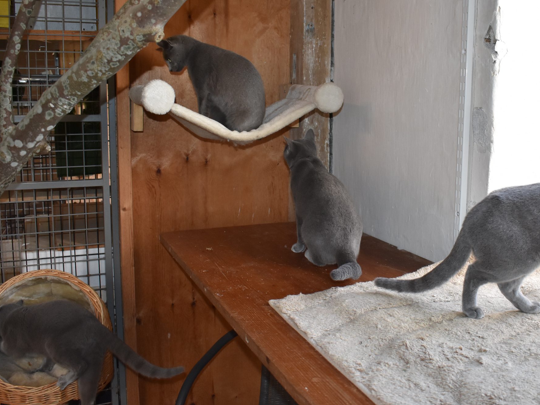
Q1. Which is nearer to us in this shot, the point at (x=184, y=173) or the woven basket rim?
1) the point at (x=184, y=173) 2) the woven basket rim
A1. 2)

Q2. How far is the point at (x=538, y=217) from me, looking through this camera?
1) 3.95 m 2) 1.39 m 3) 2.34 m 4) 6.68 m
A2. 2)

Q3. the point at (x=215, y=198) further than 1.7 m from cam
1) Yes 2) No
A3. 1)

